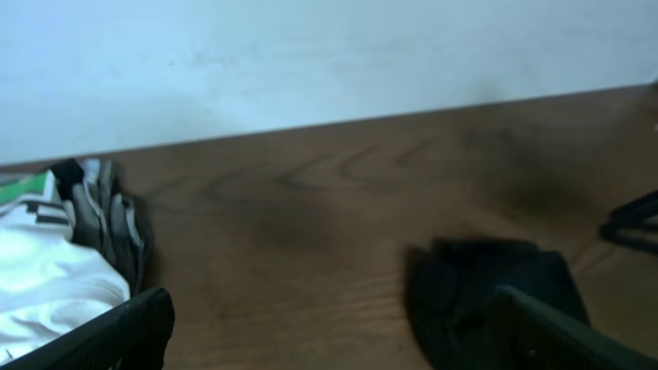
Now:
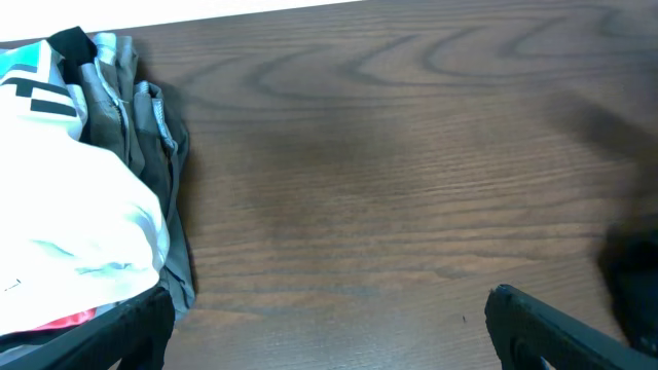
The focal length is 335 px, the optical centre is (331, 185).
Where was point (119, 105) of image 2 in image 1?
[100, 215]
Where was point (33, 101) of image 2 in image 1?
[38, 216]
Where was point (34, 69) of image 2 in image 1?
[40, 193]
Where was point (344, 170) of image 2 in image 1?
[281, 257]
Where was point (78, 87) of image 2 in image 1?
[70, 202]
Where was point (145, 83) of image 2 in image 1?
[119, 196]
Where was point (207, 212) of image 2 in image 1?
hidden
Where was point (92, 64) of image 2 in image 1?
[81, 184]
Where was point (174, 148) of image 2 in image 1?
[140, 246]
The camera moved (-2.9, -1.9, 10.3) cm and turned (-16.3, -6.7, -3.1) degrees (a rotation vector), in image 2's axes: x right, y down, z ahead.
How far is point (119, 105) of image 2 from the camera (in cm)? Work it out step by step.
In image 1: (100, 215)
Lens distortion: small
Corrected for the turn = (100, 215) rotated by (16.3, 6.7, 3.1) degrees = (151, 109)
Shift in x = 151 − 119 = 32 px
Pixels from centre = 151 − 331 = -180 px
Depth = (focal length × move right − pixels from centre × move ahead) ÷ shift = (335 × (-2.9) − (-180) × 10.3) ÷ 32 = (-971.5 − (-1854)) ÷ 32 = 882.5 ÷ 32 = 27.6 cm
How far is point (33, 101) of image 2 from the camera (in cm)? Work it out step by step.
In image 1: (38, 216)
Lens distortion: small
Corrected for the turn = (38, 216) rotated by (16.3, 6.7, 3.1) degrees = (97, 107)
Shift in x = 97 − 33 = 64 px
Pixels from centre = 97 − 331 = -234 px
Depth = (focal length × move right − pixels from centre × move ahead) ÷ shift = (335 × (-2.9) − (-234) × 10.3) ÷ 64 = (-971.5 − (-2410.2)) ÷ 64 = 1438.7 ÷ 64 = 22.5 cm
